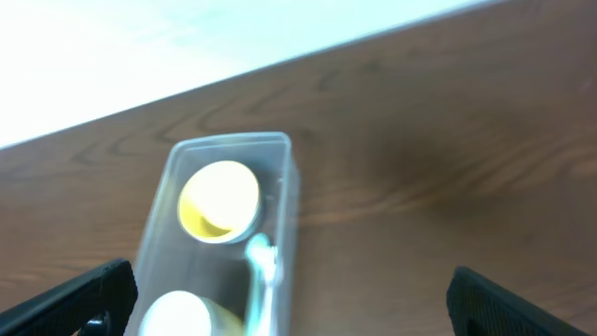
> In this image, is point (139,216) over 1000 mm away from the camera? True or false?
false
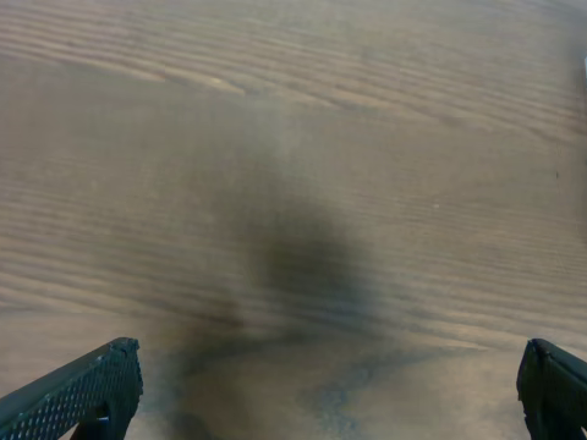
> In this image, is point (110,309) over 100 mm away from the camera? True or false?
true
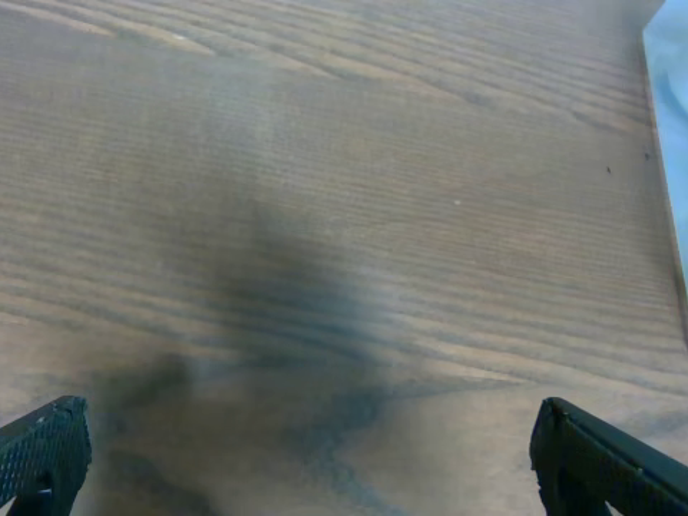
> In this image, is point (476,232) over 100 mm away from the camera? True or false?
true
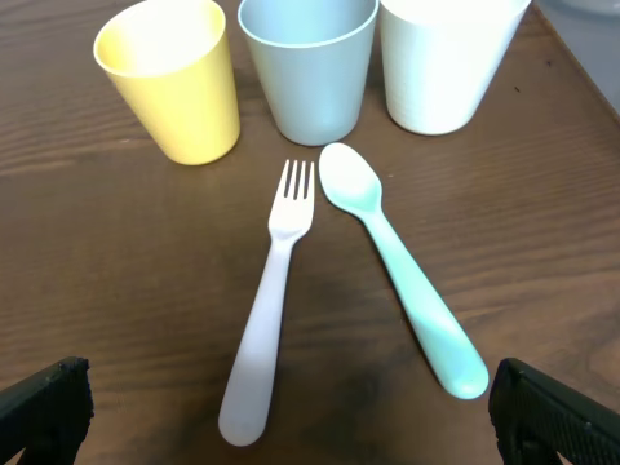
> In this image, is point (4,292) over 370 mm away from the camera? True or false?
false
